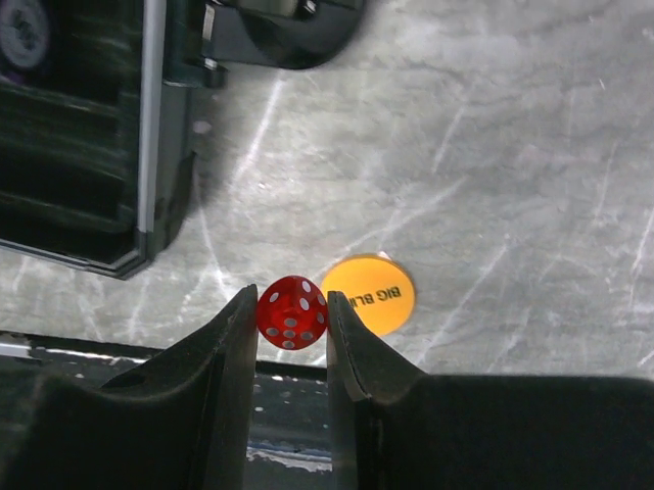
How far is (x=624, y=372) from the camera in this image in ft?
0.783

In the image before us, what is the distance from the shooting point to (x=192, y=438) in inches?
2.52

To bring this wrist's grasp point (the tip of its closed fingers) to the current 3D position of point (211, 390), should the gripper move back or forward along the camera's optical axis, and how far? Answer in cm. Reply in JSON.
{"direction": "back", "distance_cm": 7.4}

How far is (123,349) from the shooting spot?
0.266 meters

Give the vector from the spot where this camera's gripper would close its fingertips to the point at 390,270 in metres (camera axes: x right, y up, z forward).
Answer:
(0.043, 0.006, 0.071)

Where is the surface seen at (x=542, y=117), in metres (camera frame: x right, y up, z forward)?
(0.088, 0.052, 0.185)

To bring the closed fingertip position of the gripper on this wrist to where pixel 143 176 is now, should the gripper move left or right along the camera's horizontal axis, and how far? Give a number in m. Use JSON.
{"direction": "left", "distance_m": 0.054}

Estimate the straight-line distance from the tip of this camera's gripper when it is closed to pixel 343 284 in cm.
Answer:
8.0

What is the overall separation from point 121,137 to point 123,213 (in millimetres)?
32

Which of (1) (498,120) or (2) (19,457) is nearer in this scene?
(2) (19,457)

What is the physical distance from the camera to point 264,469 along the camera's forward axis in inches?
11.57

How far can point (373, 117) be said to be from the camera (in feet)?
0.626

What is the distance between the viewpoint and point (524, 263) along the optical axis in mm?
216

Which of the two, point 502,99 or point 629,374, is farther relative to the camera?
point 629,374

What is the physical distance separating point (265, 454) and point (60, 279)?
167 millimetres

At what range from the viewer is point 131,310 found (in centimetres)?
25.1

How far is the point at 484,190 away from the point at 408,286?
0.059 metres

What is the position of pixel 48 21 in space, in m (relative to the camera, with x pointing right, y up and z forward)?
(-0.109, 0.088, 0.168)

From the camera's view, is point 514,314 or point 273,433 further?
point 273,433

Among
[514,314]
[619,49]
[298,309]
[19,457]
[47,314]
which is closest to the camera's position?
[19,457]

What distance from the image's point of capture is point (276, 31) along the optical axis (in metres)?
0.151

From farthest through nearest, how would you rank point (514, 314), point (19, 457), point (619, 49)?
1. point (514, 314)
2. point (619, 49)
3. point (19, 457)

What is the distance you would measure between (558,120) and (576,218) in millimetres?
47

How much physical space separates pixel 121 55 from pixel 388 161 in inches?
4.78

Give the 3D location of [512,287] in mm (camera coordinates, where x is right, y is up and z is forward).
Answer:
(91, -21, 222)

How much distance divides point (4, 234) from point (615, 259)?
0.270 m

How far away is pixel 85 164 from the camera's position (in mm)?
197
